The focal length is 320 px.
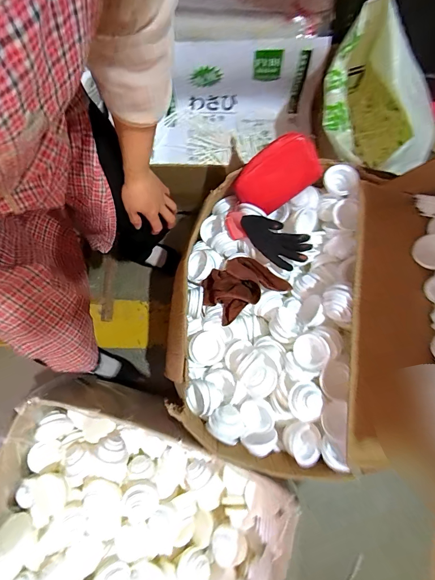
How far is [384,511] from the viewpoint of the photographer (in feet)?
3.035

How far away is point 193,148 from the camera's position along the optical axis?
1.151m

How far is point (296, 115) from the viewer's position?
1.118m

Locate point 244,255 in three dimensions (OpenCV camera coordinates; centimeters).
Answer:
(6.2, -8.0, 75.0)

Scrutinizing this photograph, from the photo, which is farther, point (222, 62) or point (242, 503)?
point (222, 62)

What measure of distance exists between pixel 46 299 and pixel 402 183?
677 mm

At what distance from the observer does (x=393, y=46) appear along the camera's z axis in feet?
2.528

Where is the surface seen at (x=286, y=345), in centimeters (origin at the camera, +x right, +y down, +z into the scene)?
(15.0, 12.0, 70.4)

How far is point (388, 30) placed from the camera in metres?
0.790

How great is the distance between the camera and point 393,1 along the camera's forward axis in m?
0.760

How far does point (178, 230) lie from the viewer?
1.010 m

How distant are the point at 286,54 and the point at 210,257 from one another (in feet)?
2.371

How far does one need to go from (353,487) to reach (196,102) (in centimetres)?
138.5

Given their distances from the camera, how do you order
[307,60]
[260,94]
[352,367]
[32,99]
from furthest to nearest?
1. [260,94]
2. [307,60]
3. [352,367]
4. [32,99]

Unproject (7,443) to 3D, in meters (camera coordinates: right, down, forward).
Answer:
(-0.412, 0.301, 0.634)

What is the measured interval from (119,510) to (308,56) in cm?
130.3

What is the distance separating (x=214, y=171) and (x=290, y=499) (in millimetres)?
809

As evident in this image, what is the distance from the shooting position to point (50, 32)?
0.215 meters

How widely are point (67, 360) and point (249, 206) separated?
0.496 meters

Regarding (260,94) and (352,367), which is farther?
(260,94)

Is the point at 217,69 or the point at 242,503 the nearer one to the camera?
the point at 242,503

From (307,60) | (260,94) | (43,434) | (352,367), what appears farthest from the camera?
(260,94)

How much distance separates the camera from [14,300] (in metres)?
0.493
